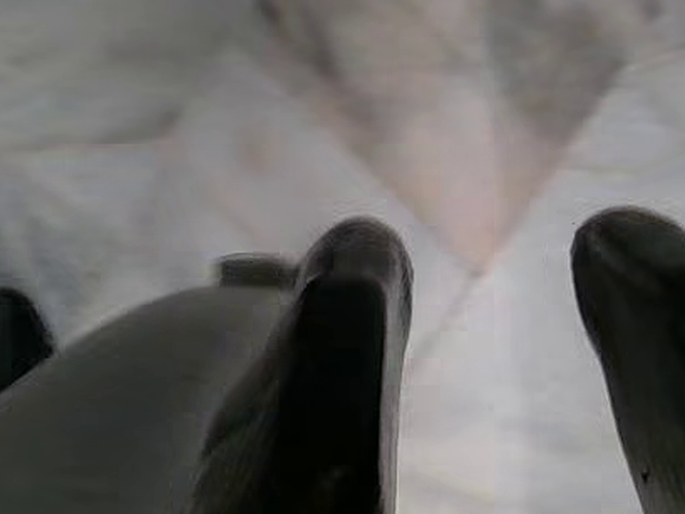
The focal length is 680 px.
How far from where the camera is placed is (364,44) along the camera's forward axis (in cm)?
59.7

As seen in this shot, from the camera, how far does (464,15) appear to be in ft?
1.926

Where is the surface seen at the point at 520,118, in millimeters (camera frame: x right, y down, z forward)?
(159, -125, 593)

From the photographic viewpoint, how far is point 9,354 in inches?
25.12

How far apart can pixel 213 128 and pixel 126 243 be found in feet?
0.439

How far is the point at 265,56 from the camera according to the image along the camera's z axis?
0.607 meters

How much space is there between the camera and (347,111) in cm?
60.6

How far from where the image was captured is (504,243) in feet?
1.993

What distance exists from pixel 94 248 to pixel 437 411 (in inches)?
13.80

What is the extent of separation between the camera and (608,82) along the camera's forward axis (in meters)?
0.583

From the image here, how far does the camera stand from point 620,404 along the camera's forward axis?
3.29 inches

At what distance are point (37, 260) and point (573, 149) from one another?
0.502 metres

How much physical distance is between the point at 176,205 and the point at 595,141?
384mm

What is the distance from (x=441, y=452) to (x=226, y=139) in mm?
349

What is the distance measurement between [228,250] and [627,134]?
0.376 m

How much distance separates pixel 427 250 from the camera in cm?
61.4

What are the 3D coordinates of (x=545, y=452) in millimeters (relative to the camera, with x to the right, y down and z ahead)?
(188, 181, 628)

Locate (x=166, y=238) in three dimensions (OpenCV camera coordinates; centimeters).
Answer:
(-16.1, -1.8, 63.4)
